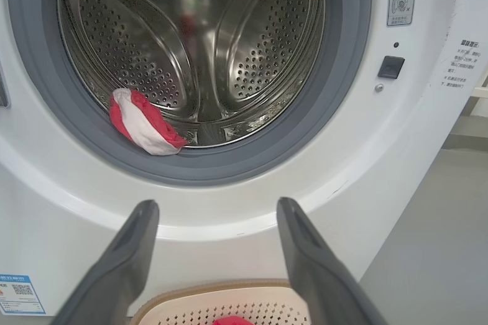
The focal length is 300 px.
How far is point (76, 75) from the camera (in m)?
0.34
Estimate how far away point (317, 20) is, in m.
0.30
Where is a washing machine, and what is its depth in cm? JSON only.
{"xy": [306, 49], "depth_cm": 33.0}
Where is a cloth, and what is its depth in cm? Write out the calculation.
Position in the image: (135, 116)
Opposite edges: (112, 96), (176, 153)
Size in the image = sqrt((176 - 112)**2 + (153 - 96)**2) = 86 px
Real size ~ 11.1 cm
Distance = focal length * real size / size in the image = 300 * 11.1 / 86 = 38.7 cm
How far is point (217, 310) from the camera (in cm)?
47.8
